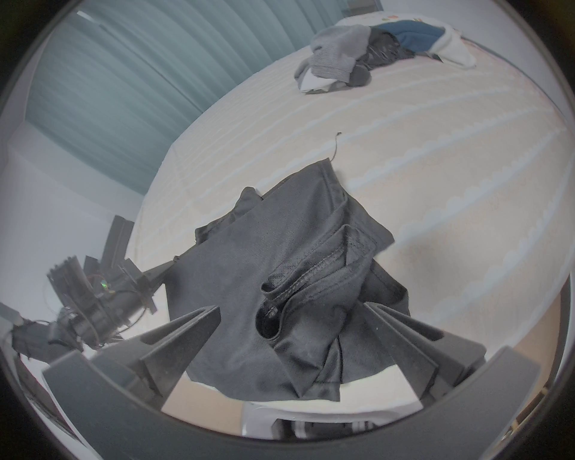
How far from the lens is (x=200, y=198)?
1.060 ft

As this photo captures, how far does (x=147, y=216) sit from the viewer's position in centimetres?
56.4

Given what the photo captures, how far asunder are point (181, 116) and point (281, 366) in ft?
6.108

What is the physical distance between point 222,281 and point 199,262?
5.8 cm

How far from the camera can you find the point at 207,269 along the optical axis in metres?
0.204

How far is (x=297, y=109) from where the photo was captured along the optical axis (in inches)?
11.00

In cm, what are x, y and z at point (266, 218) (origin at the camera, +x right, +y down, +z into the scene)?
(-2.6, -1.6, 19.0)

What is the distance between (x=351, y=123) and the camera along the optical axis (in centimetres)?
19.8

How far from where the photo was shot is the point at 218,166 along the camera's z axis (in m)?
0.341

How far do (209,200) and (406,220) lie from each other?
33.2 centimetres

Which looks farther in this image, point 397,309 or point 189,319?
point 397,309

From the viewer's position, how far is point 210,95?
3.318 feet

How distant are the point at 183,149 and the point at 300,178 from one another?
82.0 cm

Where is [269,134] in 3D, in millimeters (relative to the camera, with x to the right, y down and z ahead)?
(-35, -197, 286)

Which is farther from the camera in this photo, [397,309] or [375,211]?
[375,211]

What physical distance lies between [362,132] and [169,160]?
1069mm

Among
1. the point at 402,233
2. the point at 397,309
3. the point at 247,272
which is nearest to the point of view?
the point at 397,309

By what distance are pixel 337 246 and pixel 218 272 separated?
0.510 feet

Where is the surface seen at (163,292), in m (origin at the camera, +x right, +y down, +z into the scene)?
(-0.276, 0.137, 0.275)

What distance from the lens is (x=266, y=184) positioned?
0.231 m

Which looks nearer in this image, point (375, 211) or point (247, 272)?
point (375, 211)

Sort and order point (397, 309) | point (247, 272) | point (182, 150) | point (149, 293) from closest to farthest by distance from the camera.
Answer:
point (397, 309), point (247, 272), point (149, 293), point (182, 150)

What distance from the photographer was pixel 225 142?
385 millimetres
